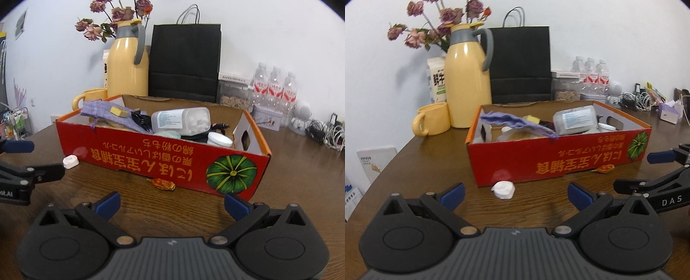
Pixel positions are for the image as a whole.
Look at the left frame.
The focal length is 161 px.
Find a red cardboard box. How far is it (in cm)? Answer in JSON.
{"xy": [151, 155], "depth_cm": 19.0}
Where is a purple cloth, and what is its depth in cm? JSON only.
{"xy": [105, 112], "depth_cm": 23.3}
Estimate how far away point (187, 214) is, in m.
0.17
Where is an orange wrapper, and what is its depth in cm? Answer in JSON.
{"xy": [163, 184], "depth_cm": 19.5}
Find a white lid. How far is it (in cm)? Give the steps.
Pixel: (219, 138)
Edges: (208, 133), (231, 144)
Size in the image = √((231 - 208)² + (144 - 133)²) = 25 px
True size ≈ 4.0 cm
Depth = focal length × true size / size in the image = 161 × 4.0 / 25 = 25.8 cm
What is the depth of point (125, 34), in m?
0.37
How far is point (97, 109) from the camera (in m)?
0.22
